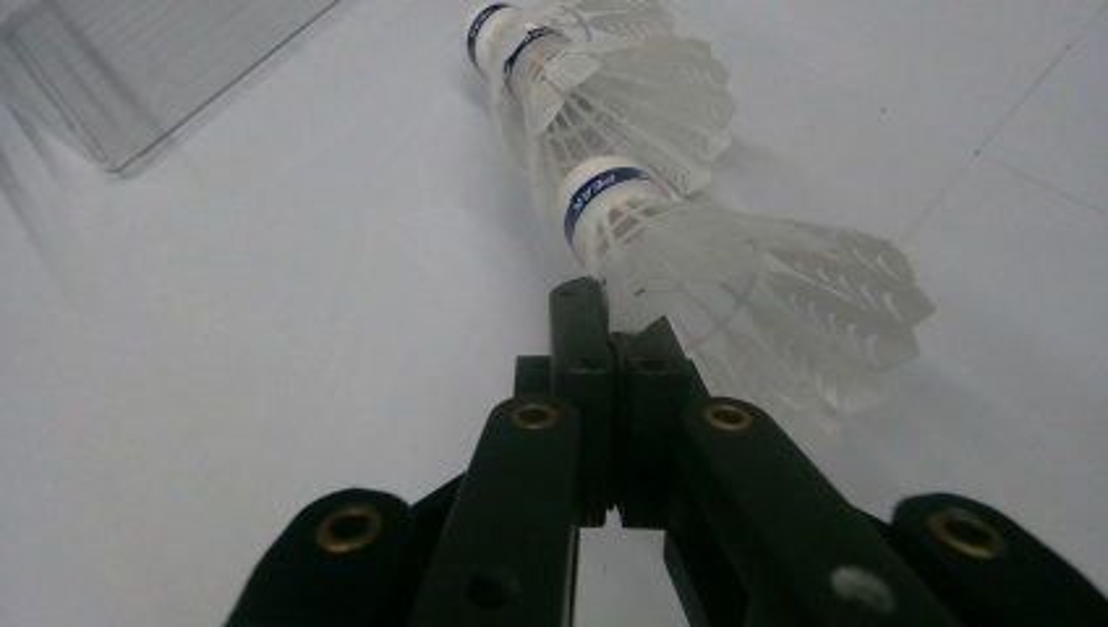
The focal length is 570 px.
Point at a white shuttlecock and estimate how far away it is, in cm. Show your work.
Location: (790, 299)
Edge pixels: (563, 188), (892, 367)
Size in the image = sqrt((892 - 563)**2 + (367 - 188)**2) = 375 px
Real size ~ 7.9 cm
Distance from the camera = focal length * real size / size in the image = 570 * 7.9 / 375 = 12.0 cm
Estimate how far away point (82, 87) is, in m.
0.258
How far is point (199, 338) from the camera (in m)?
0.194
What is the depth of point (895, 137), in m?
0.178
